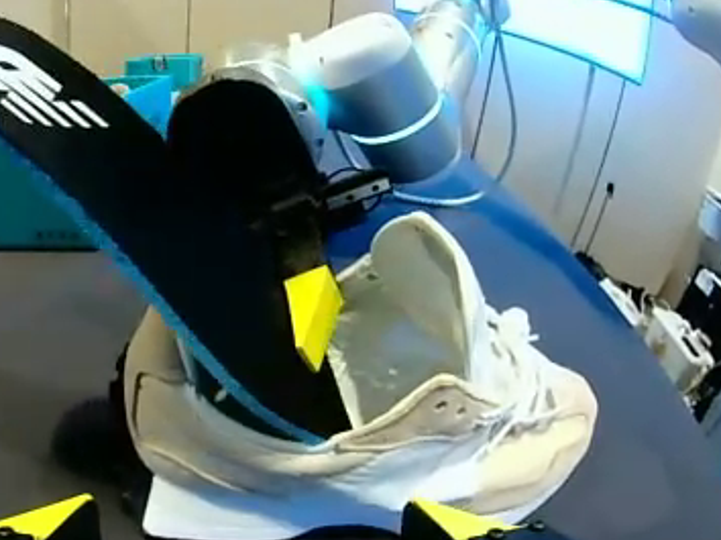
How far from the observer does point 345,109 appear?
323 millimetres

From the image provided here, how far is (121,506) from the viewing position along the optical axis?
17.1 centimetres

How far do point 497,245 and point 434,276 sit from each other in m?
0.429

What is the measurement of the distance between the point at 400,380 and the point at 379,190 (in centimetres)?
10.2

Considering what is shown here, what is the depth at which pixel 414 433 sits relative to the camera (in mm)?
154

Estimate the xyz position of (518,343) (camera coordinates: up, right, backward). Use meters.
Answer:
(-0.036, 0.088, -0.224)

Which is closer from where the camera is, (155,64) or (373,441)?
(373,441)

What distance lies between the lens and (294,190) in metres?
0.232

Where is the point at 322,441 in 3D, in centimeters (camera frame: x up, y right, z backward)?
(-6.2, -1.2, -14.7)

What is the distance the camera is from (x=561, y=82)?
195.4 centimetres

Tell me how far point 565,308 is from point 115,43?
8.708 ft

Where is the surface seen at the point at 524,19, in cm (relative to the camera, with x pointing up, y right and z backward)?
(99.6, 70.5, -141.7)

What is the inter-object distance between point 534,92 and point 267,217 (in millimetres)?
2237

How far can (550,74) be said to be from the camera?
6.378 ft

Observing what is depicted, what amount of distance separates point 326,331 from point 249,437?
2.21 inches

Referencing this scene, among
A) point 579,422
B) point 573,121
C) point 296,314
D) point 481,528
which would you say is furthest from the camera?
point 573,121

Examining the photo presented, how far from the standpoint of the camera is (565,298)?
49.2cm

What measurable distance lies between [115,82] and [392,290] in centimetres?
64.6

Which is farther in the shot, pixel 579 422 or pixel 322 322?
pixel 579 422

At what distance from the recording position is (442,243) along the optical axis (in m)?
0.166

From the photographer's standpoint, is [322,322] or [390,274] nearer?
[322,322]

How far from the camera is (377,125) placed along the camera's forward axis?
332mm

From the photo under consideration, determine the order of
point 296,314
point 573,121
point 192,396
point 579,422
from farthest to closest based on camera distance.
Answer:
1. point 573,121
2. point 579,422
3. point 296,314
4. point 192,396
